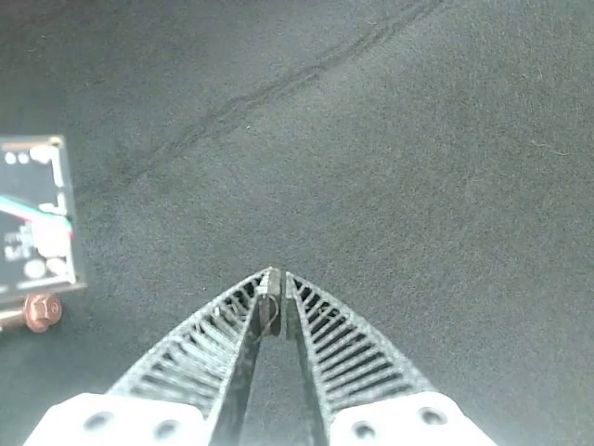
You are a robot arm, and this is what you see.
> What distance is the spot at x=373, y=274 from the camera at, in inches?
9.6 in
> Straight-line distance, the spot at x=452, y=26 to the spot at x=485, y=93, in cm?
6.6 cm
